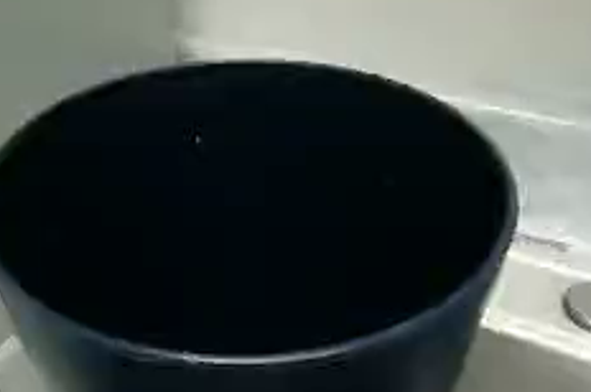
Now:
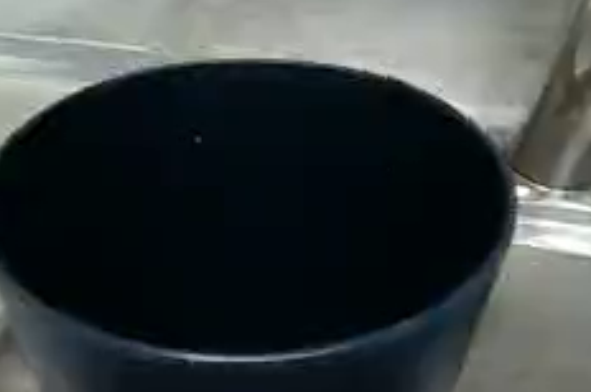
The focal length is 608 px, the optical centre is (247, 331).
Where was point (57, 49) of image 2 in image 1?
hidden
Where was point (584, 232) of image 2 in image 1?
out of view
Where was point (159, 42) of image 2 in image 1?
hidden
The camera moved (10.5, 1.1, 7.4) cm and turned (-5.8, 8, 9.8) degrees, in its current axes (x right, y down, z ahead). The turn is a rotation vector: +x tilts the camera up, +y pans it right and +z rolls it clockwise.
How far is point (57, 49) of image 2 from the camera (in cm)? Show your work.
In image 1: hidden, so can't triangulate
Depth ≈ 43.0 cm
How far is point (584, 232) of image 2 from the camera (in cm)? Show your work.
In image 1: out of view, so can't triangulate
Depth ≈ 34.0 cm
